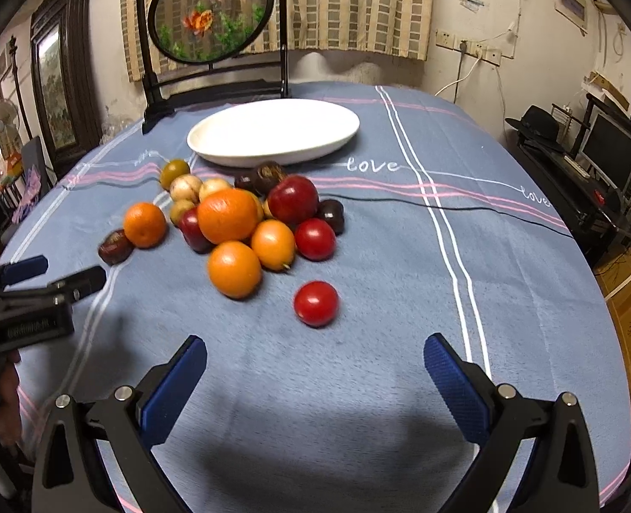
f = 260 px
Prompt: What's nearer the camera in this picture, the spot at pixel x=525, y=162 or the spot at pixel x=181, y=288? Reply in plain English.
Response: The spot at pixel x=181, y=288 is nearer the lens.

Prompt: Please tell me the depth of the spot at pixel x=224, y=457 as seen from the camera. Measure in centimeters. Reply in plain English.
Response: 10.9 cm, roughly.

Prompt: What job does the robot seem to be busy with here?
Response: Sorting or picking up fruit

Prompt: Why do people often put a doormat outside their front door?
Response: To wipe dirt off shoes

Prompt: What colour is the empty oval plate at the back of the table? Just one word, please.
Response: White

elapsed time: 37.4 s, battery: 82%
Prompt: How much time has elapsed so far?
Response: 37.4 seconds have elapsed.

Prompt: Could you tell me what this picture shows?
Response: Robot grippers reach over a round table with a blue cloth, where a pile of assorted fruit sits in front of an empty oval plate.

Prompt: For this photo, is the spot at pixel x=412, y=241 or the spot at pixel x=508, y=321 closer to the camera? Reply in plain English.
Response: Should be the spot at pixel x=508, y=321.

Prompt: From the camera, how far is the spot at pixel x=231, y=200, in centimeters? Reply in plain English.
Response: 17.7 cm.

